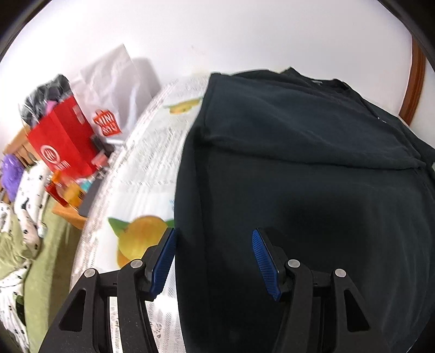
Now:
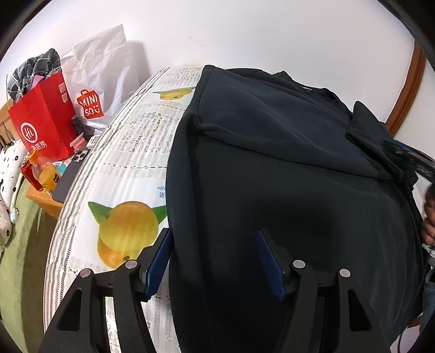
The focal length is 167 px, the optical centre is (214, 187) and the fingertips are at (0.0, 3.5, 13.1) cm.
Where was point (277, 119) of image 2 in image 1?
[284, 121]
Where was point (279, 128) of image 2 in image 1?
[286, 131]
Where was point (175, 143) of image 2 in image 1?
[183, 157]
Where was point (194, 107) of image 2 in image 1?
[201, 119]
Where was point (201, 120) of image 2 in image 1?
[207, 131]
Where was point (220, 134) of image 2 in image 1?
[227, 143]
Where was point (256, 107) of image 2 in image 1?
[261, 111]
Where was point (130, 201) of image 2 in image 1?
[145, 215]
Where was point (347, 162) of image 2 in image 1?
[362, 158]
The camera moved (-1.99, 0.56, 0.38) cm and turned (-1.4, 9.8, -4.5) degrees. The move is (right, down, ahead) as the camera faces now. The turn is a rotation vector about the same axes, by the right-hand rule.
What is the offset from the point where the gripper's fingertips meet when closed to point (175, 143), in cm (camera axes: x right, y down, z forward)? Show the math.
In image 1: (183, 157)
Lens distortion: small
Corrected for the turn = (183, 157) rotated by (1.4, -9.8, 4.5) degrees = (155, 148)
Shift in x = 155 - 175 = -20 px
Pixels from centre = 155 - 214 = -59 px
Depth = (focal length * move right - pixels from centre * move ahead) / shift = (167 * (-1.99) - (-59) * 0.38) / (-20) = (-332.33 - (-22.42)) / (-20) = -309.91 / (-20) = 15.5 cm
Right of the camera ≈ -3.8 cm
Down from the camera ≈ -4.2 cm
Offset = (right, down, depth) - fingertips = (-3.8, -4.2, 15.5) - (0.0, 3.5, 13.1) = (-3.8, -7.7, 2.4) cm
Between the fingers? no
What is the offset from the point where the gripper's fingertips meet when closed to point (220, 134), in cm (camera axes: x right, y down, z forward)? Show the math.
In image 1: (227, 143)
Lens distortion: small
Corrected for the turn = (227, 143) rotated by (1.4, -9.8, 4.5) degrees = (202, 139)
Shift in x = 202 - 220 = -18 px
Pixels from centre = 202 - 214 = -12 px
Depth = (focal length * move right - pixels from centre * move ahead) / shift = (167 * (-1.99) - (-12) * 0.38) / (-18) = (-332.33 - (-4.56)) / (-18) = -327.77 / (-18) = 18.2 cm
Right of the camera ≈ 0.7 cm
Down from the camera ≈ -6.0 cm
Offset = (right, down, depth) - fingertips = (0.7, -6.0, 18.2) - (0.0, 3.5, 13.1) = (0.7, -9.5, 5.1) cm
Between the fingers? no
